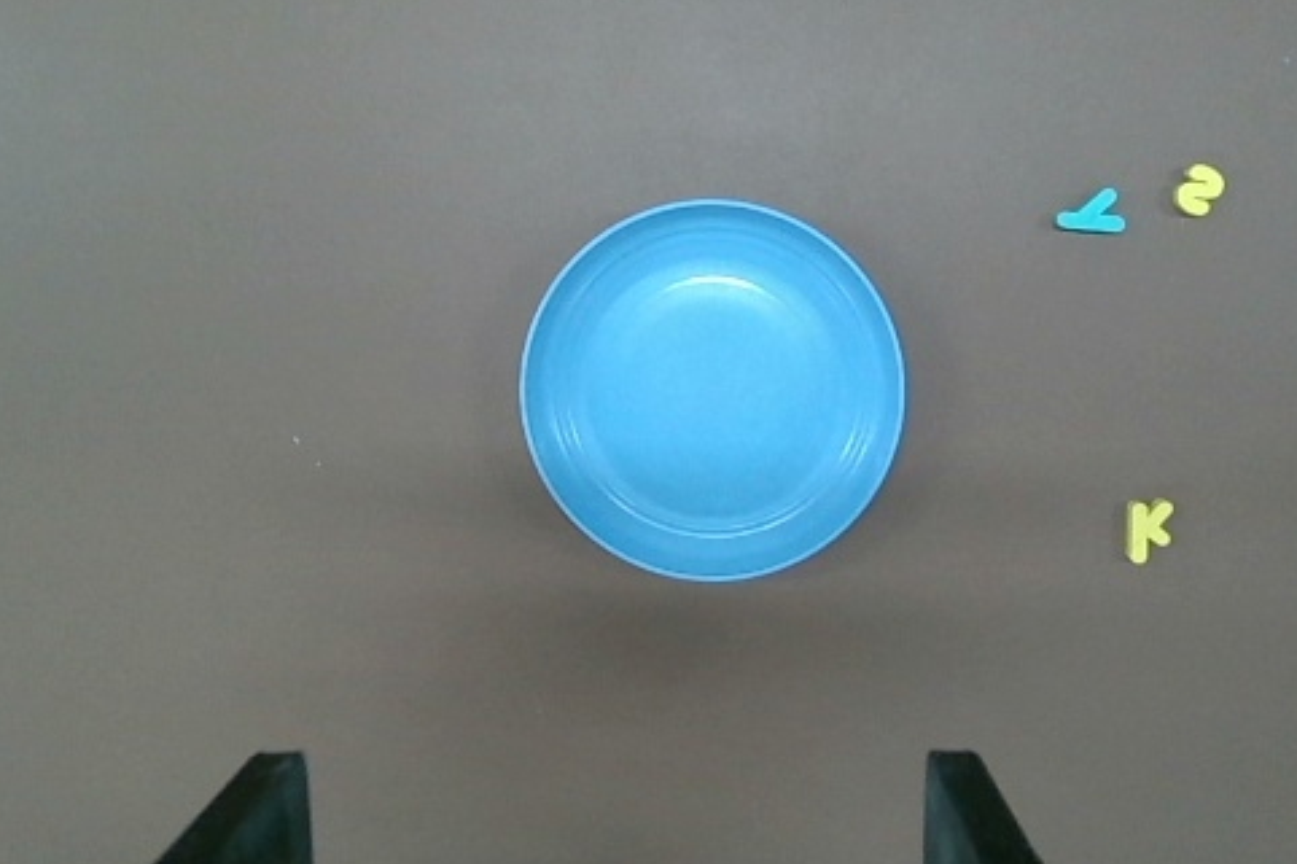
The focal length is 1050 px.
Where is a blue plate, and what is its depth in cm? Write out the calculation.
Location: (711, 356)
Endpoints: (713, 200), (713, 580)
Span in pixels = 580 - 200 = 380 px
Physical span: about 19.8 cm
Distance from the camera = focal length * physical span / span in pixels = 1050 * 19.8 / 380 = 54.7 cm
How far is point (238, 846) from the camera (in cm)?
12.6
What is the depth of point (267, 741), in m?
0.594
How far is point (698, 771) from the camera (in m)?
0.585
